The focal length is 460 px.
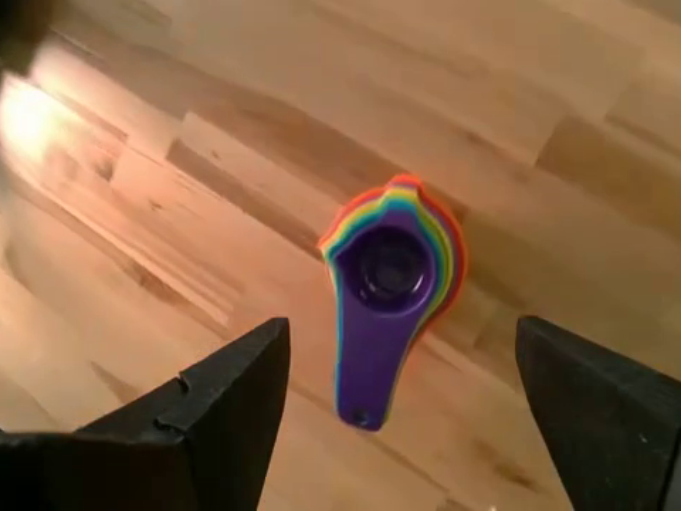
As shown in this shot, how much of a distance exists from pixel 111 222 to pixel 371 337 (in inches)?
10.50

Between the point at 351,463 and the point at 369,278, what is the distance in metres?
0.16

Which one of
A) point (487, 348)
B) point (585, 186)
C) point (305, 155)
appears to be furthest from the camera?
point (305, 155)

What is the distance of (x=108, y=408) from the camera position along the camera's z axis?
0.42m

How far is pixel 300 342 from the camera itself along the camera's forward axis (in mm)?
353

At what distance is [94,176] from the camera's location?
15.94 inches

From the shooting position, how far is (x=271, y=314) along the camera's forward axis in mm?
359

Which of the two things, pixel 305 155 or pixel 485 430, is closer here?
pixel 485 430

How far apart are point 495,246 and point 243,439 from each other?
0.26 metres

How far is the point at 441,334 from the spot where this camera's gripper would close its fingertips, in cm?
21.9

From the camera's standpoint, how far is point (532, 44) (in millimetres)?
287

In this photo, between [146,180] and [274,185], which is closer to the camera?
[274,185]

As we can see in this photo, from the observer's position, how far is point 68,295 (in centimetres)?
42.2

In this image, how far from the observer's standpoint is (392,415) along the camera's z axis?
0.33 meters

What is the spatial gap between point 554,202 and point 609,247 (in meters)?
0.04

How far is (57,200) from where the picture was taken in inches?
16.52

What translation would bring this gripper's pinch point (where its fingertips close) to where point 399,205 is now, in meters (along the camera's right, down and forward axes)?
(0.016, -0.046, 0.143)

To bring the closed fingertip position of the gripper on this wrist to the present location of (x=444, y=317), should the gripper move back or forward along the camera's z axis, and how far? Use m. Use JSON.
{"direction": "forward", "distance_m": 0.208}

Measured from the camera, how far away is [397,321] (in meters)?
0.25

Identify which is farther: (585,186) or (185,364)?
(185,364)

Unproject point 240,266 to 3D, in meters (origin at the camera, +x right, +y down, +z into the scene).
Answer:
(-0.078, 0.008, 0.365)

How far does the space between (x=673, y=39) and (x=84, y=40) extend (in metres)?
0.44

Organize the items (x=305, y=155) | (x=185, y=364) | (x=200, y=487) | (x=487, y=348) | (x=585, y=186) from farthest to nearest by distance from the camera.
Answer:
(x=185, y=364)
(x=305, y=155)
(x=487, y=348)
(x=585, y=186)
(x=200, y=487)

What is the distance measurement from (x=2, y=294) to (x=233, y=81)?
307 millimetres

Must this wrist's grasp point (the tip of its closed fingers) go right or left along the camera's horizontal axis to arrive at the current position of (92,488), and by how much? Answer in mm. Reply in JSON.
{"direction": "left", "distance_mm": 38}

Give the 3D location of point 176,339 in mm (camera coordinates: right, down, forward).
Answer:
(-135, 70, 388)

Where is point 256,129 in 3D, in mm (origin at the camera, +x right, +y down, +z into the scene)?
(-64, -96, 353)
